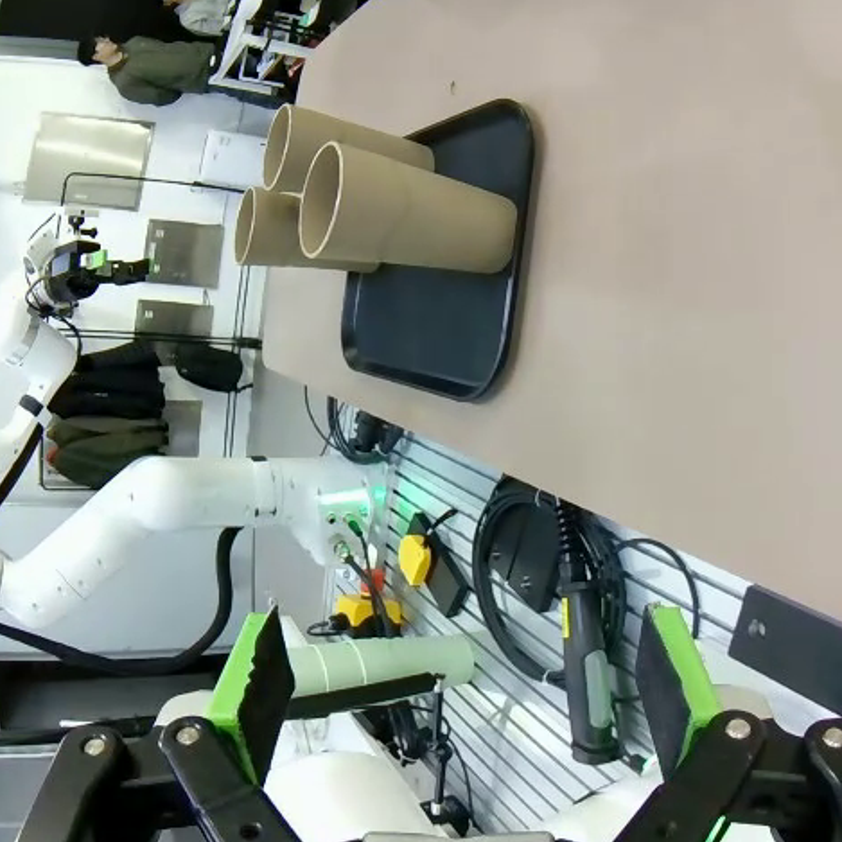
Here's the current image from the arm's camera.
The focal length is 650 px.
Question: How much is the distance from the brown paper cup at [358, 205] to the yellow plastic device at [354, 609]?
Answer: 67 cm.

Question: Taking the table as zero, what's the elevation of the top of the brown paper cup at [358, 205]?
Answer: 16 cm.

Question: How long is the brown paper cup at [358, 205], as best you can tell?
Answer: 17 cm.

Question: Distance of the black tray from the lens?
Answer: 59 cm.

